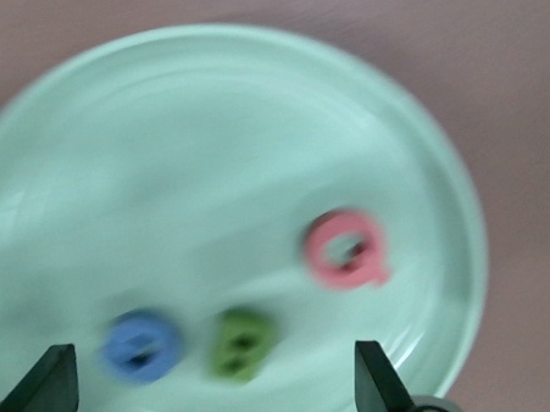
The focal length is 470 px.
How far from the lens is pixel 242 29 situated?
144 millimetres

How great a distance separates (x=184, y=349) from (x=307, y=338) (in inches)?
2.11

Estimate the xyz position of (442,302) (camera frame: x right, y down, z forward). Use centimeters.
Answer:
(6.6, 3.8, 19.3)

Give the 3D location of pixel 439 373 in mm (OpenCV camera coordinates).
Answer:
(65, 66, 194)

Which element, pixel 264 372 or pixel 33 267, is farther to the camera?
pixel 264 372

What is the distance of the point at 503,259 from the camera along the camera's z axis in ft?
0.681

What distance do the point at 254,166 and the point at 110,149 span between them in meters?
0.055

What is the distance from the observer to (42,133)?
6.41 inches

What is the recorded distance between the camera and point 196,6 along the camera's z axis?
0.542 feet

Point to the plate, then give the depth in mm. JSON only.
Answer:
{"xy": [160, 128], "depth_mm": 174}

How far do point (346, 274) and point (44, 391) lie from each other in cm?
11.6

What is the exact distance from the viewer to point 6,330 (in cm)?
18.4

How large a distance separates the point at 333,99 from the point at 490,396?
0.163 metres

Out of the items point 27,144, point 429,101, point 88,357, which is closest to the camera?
point 27,144

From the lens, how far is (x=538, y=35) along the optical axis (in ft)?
0.583

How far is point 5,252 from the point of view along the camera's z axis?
0.178m

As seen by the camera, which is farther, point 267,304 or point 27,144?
point 267,304

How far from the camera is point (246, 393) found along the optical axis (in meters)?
0.216
